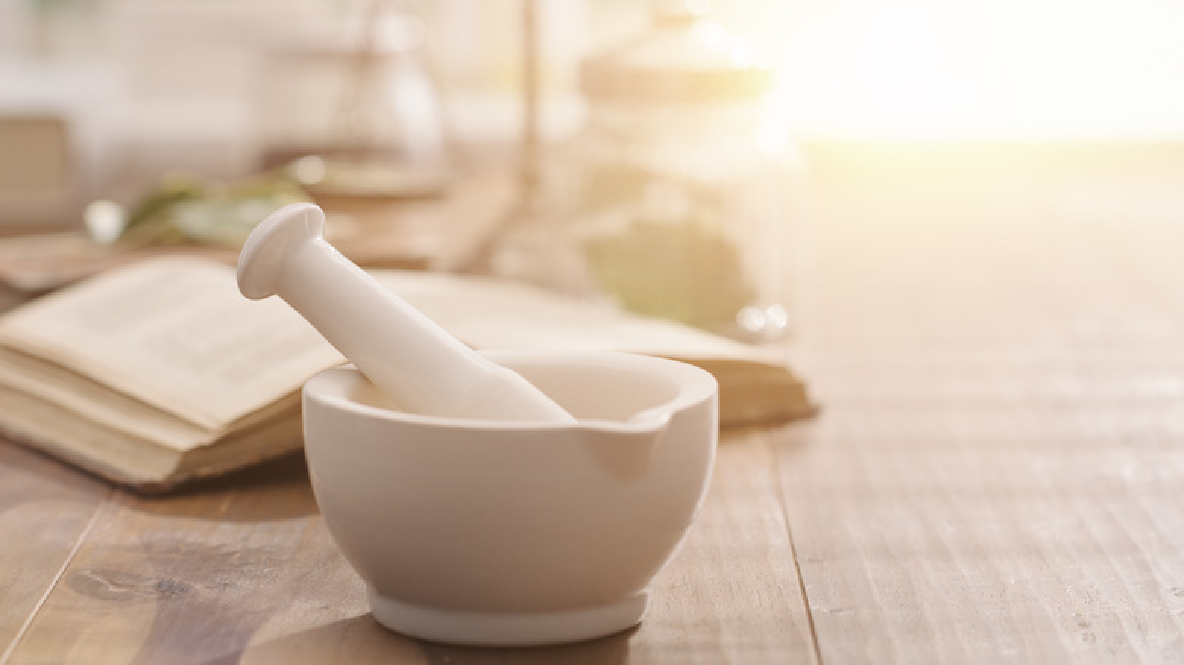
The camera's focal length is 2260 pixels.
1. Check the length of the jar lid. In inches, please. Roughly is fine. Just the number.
4
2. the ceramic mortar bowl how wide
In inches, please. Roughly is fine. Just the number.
4
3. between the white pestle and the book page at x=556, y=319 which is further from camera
book page
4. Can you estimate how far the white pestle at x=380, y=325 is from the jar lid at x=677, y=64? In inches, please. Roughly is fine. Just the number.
19
